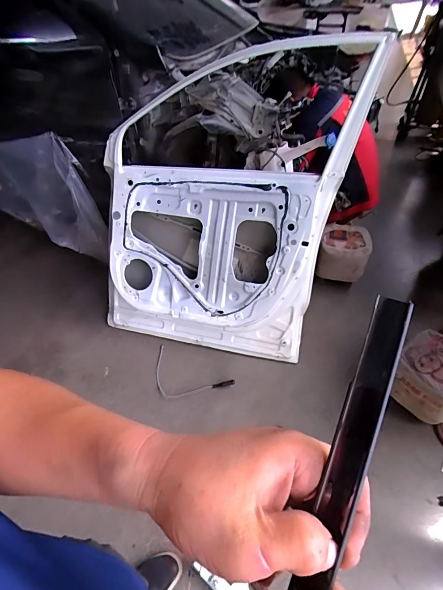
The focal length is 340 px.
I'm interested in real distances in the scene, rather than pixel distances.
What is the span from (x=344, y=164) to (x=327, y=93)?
25.89 inches

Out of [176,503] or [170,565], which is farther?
[170,565]

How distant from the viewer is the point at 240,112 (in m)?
1.33

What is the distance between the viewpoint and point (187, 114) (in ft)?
4.69

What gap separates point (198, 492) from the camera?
18.1 cm

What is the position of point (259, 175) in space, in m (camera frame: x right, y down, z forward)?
(0.157, -0.489, 1.392)

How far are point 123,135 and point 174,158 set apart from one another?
0.35m

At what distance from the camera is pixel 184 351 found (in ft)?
5.73

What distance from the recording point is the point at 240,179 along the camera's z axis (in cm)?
141.9

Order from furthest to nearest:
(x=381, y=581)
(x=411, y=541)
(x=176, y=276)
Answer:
(x=176, y=276) > (x=411, y=541) > (x=381, y=581)

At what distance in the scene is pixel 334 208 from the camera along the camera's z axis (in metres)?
1.81

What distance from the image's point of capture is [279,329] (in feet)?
5.22

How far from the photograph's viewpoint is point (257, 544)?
0.16 metres

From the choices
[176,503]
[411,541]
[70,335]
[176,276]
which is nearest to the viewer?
[176,503]

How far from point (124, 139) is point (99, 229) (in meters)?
0.58

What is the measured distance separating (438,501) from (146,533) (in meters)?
1.04

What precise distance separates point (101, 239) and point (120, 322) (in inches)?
19.09

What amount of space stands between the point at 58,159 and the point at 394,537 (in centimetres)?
213.5

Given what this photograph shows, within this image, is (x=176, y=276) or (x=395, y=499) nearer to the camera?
(x=395, y=499)

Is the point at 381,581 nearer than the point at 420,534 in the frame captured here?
Yes

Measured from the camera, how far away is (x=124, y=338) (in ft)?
5.97

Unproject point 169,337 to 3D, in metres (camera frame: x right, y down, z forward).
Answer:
(-0.268, 0.220, 1.743)

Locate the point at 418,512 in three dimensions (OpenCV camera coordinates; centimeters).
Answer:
(69.3, 76.8, 119.5)
